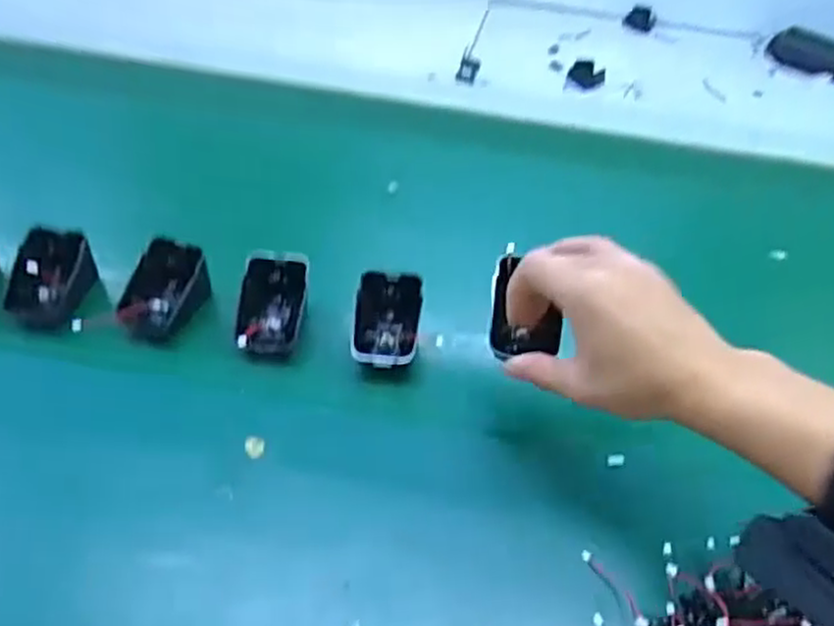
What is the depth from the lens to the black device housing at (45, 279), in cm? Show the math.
Opposite edges: (47, 227), (47, 331)
Physical span parallel to the image plane ≈ 7.3 cm
Span in pixels = 331 - 227 = 104 px
Focal length ≈ 750 px
Distance = focal length · physical span / span in pixels = 750 · 7.3 / 104 = 52.6 cm
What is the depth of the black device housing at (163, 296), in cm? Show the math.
Opposite edges: (191, 244), (144, 339)
Physical span parallel to the image plane ≈ 7.5 cm
Span in pixels = √((191 - 144)² + (339 - 244)²) = 106 px
Distance = focal length · physical span / span in pixels = 750 · 7.5 / 106 = 53.1 cm
